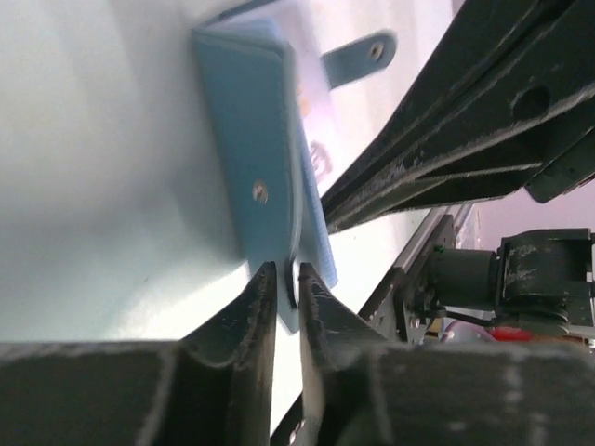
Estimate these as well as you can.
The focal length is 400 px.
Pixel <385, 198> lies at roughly 14.0 cm from the camera.
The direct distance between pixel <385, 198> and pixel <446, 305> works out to 32.1 cm.
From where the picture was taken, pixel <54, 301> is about 12.0 cm away.
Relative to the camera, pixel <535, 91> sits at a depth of 10.1 cm.
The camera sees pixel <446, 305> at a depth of 42.0 cm.
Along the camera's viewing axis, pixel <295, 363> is 23.2 cm out.
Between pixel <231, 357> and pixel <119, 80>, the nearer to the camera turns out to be pixel <231, 357>.
